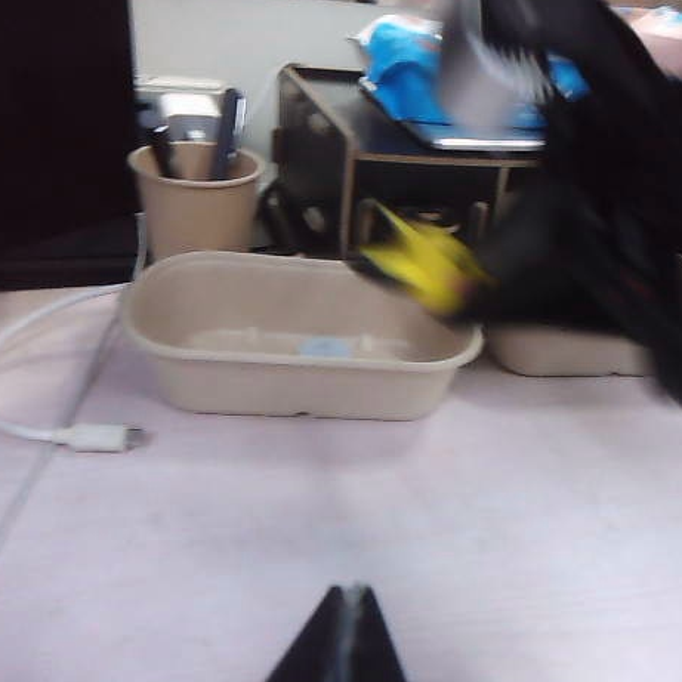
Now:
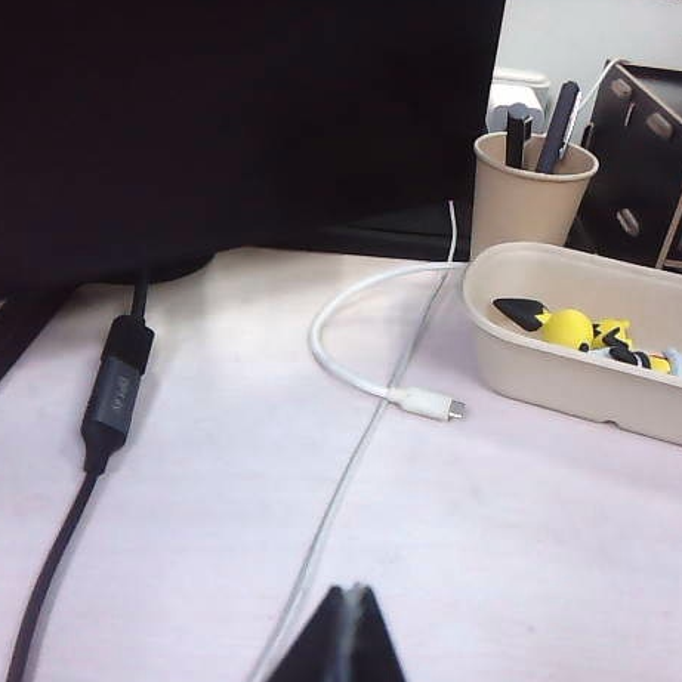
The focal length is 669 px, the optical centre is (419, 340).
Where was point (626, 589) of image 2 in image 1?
[310, 575]
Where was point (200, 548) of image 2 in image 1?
out of view
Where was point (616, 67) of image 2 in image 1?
[284, 70]
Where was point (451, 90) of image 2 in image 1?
[88, 103]
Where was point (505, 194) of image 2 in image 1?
[166, 206]
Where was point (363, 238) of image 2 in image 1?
[31, 271]
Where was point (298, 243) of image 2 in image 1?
out of view
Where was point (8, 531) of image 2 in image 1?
out of view
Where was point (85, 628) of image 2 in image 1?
out of view
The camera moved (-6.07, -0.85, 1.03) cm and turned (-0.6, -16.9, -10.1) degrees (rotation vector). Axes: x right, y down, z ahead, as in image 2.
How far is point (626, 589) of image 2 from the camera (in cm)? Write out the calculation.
In image 1: (310, 575)
Lens distortion: small
Without the rotation = (310, 575) rotated by (0.6, 16.9, 10.1) degrees = (469, 559)
Parallax in x = 469 - 626 = -157 px
Pixels from centre = 469 - 419 = 50 px
Depth = (focal length * move right - pixels from centre * move ahead) / parallax = (669 * (-6.07) - 50 * 1.03) / (-157) = (-4060.83 - 51.5) / (-157) = -4112.33 / (-157) = 26.2 cm
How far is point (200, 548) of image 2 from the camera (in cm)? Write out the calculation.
In image 1: out of view, so can't triangulate
Estimated depth ≈ 26.0 cm
